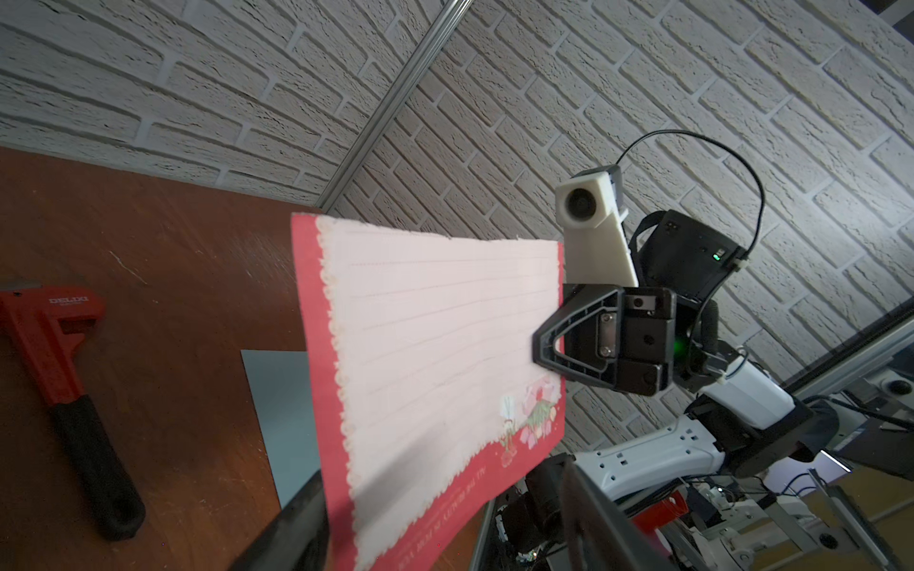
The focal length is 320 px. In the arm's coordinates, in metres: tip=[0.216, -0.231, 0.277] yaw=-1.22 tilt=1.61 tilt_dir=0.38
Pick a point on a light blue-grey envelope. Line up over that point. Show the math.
Light blue-grey envelope: at (300, 462)
Where the gripper would land: (400, 526)
Offset right in the image: about 0.013 m, after correcting for the viewing angle (in raw pixels, the point is left of the landing spot)
Offset up in the image: about 0.195 m
Image right, in the arm's axes = (cos(yaw), sin(yaw)) = (cos(-1.22), sin(-1.22)) = (0.344, -0.939)
Image up, in the arm's axes = (-sin(yaw), cos(yaw)) = (0.939, 0.344)
Move = offset right * image right + offset up * image up = 0.013 * (0.344, -0.939) + 0.195 * (0.939, 0.344) = (0.188, 0.055) m
Target = tip + move = (0.216, -0.231) + (0.188, 0.055) = (0.404, -0.176) m
Distance to move = sqrt(0.188^2 + 0.055^2) = 0.196 m
Already lined up (within 0.02 m)? 0.196 >= 0.02, so no
